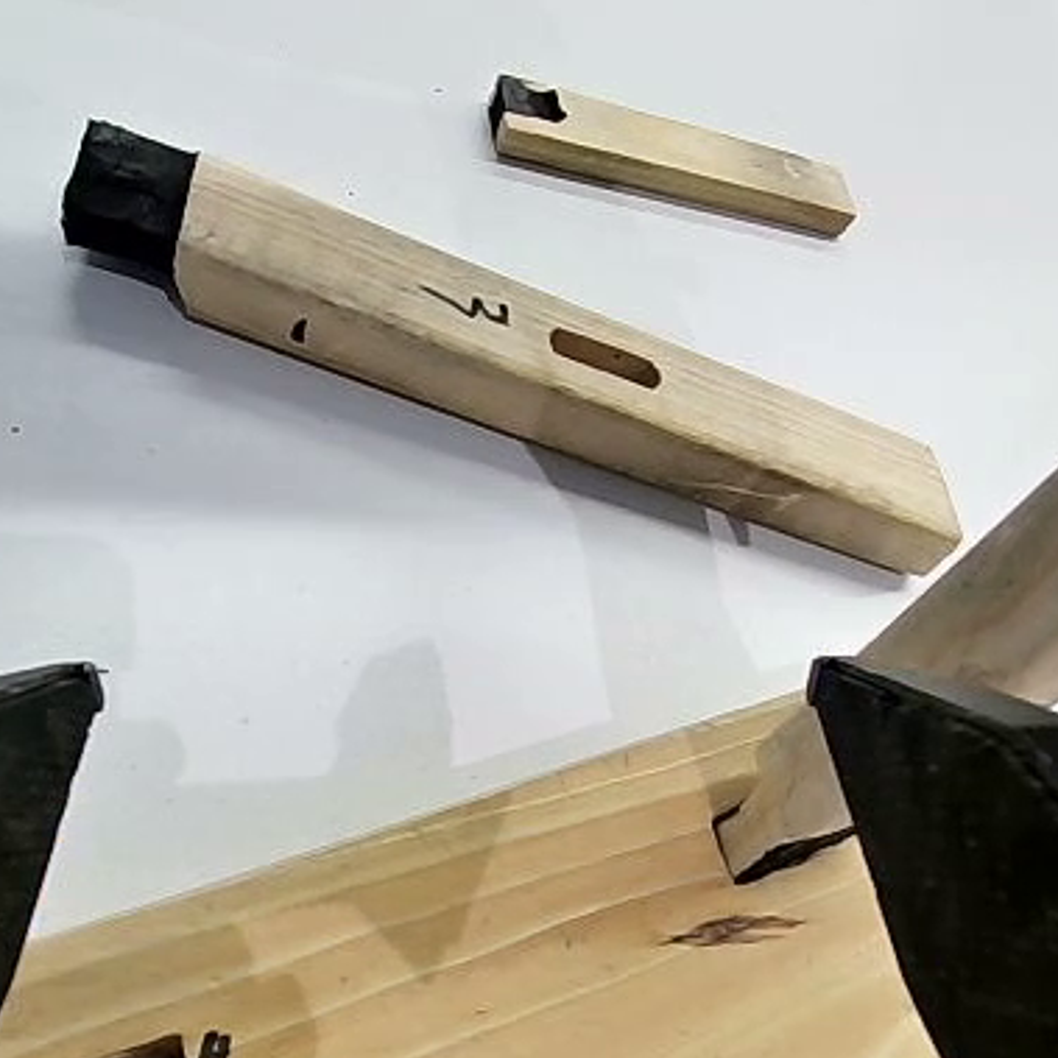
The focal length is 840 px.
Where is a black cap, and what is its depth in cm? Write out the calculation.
Location: (121, 194)
Opposite edges: (67, 181), (182, 222)
Size in the image = sqrt((182 - 67)^2 + (222 - 181)^2) = 122 px
Actual size ≈ 2.7 cm
Distance from the camera = focal length * actual size / size in the image = 840 * 2.7 / 122 = 18.6 cm
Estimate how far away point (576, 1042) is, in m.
0.150
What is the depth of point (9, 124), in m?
0.222
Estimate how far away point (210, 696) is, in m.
0.179
